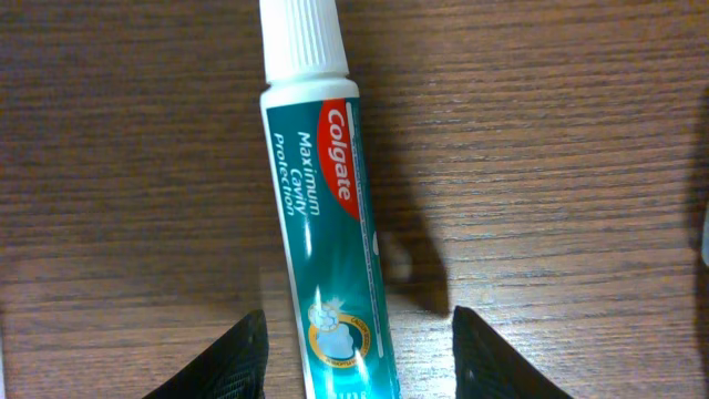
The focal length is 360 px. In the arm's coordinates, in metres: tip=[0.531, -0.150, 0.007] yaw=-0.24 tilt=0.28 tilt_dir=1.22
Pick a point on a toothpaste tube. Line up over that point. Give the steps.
Toothpaste tube: at (322, 211)
Spot straight below the gripper: (350, 330)
Error right in the image ≈ -0.006 m
Error up in the image ≈ 0.034 m
Image right, in the arm's axes = (cos(yaw), sin(yaw)) = (cos(-0.24), sin(-0.24)) = (0.971, -0.238)
Image up, in the arm's axes = (-sin(yaw), cos(yaw)) = (0.238, 0.971)
Move = error right × image right + error up × image up = -0.006 × (0.971, -0.238) + 0.034 × (0.238, 0.971) = (0.002, 0.034) m
Target = tip + move = (0.531, -0.150) + (0.002, 0.034) = (0.533, -0.116) m
Length of the move = √(0.002² + 0.034²) = 0.034 m
Already lined up (within 0.02 m)? 0.034 ≥ 0.02, so no
